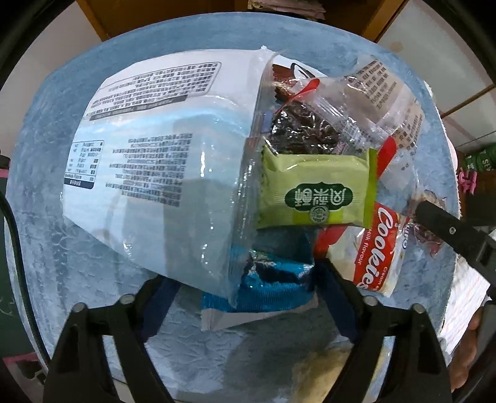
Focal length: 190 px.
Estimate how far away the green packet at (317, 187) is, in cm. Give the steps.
Real span ≈ 2.9 cm
Edges: (316, 224), (318, 154)
Apparent span = √((318 - 316)² + (224 - 154)²) = 70 px
Distance from the camera = focal length × real span / apparent span = 190 × 2.9 / 70 = 7.9 cm
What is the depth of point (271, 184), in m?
0.075
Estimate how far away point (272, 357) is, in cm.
8.9
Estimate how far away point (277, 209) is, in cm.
7.8
